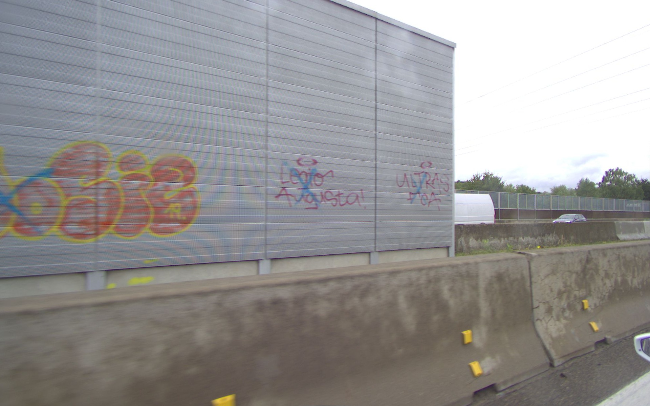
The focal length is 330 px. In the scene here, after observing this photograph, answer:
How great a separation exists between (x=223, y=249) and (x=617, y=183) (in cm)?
10186

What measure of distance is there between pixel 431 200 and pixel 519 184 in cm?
8161

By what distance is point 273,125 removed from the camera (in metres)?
4.83

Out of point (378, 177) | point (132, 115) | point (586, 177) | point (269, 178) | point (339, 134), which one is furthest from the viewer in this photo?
point (586, 177)

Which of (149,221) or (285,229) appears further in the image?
(285,229)

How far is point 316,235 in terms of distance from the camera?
523 centimetres

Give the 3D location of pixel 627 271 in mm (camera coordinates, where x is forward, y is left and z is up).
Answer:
(4479, -4029, -854)

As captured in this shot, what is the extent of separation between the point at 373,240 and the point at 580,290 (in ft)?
9.57

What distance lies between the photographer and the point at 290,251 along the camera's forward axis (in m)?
4.98

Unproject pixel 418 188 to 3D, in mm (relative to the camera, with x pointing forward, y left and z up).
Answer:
(6338, -1739, 304)

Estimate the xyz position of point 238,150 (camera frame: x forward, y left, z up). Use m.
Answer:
(4.58, 1.22, 0.72)

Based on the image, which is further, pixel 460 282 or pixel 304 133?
pixel 304 133

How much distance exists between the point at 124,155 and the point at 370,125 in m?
3.70

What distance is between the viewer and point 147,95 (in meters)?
4.01

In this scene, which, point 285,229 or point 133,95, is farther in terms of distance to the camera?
point 285,229

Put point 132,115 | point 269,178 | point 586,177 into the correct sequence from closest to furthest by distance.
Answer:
point 132,115, point 269,178, point 586,177

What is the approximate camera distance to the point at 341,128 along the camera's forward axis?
5.44 meters

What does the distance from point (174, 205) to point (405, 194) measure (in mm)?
3871

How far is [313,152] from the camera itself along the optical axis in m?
5.21

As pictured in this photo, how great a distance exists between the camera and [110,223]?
3817 mm

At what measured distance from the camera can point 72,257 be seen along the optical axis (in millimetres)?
3651

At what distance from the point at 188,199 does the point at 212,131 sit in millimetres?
904

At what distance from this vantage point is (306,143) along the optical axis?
5092 mm
